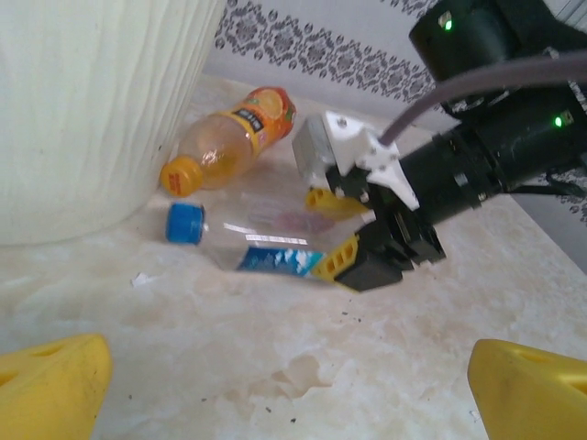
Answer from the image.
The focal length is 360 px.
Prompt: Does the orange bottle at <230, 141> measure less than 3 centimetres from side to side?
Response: No.

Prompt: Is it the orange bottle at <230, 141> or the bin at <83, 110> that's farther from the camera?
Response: orange bottle

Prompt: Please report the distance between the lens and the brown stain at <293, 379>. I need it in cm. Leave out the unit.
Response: 25.0

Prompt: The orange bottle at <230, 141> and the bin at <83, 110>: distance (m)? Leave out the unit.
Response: 0.156

